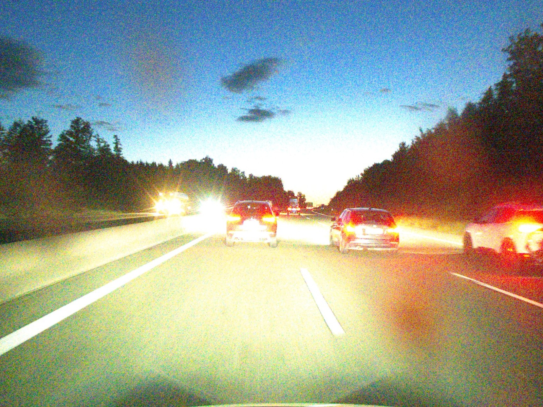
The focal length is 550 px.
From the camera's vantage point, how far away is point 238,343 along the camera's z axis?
6.03 metres

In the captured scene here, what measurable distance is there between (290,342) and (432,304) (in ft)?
11.1

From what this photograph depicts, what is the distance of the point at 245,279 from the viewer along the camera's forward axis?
1103 cm

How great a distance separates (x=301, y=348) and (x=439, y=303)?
368 cm

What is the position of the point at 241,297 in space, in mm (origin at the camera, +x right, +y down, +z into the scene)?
(-483, 1466, 8935)

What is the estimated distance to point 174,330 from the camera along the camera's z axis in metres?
6.67

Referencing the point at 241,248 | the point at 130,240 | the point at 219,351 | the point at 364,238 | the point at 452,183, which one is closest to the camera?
the point at 219,351

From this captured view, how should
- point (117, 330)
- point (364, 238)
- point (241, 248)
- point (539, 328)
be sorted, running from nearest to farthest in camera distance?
1. point (117, 330)
2. point (539, 328)
3. point (364, 238)
4. point (241, 248)

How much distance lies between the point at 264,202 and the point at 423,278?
676 centimetres

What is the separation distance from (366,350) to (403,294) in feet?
12.7

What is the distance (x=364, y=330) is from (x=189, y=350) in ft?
7.59

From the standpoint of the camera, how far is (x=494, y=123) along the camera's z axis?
2999 inches

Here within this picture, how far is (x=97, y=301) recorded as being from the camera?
846 centimetres

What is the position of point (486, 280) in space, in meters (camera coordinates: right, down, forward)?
(4.43, 1.52, 11.33)

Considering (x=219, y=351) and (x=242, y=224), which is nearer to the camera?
(x=219, y=351)

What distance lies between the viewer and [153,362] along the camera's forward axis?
207 inches

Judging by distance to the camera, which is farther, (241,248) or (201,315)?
(241,248)

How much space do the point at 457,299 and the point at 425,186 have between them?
60.5m

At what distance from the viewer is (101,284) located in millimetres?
10043

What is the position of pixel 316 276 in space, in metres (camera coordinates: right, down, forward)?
(0.96, 1.48, 11.72)

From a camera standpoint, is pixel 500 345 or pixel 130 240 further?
pixel 130 240

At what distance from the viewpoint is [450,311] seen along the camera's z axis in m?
8.01

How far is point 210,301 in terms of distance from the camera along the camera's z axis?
8664 mm
